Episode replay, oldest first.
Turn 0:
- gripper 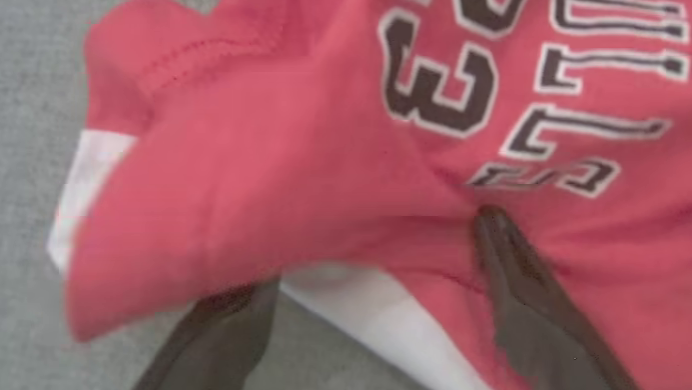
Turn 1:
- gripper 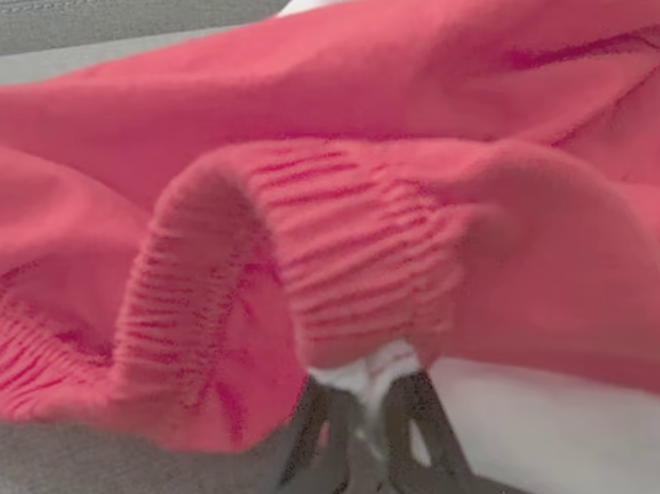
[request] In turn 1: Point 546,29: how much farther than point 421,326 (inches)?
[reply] 3.4 inches
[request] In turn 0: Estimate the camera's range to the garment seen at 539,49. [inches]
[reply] 3.1 inches
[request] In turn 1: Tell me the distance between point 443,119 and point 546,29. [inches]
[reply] 1.5 inches
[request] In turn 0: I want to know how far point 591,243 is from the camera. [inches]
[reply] 3.2 inches
